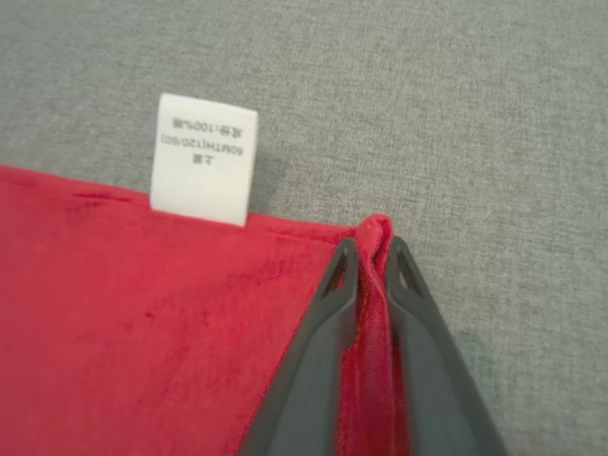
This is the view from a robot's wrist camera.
Question: depth from camera for the spot at pixel <397, 246>
Round it. Say it as you would aloud.
Answer: Four inches

Question: Work out how far the white care label @ <203, 158> is from the camera's viewpoint. Round it. Say it as you would aloud.
Answer: Four inches

Question: How far is the spot at pixel <112, 134> from me, looking through this camera? Round it. Say it as you would aloud.
Answer: Five inches

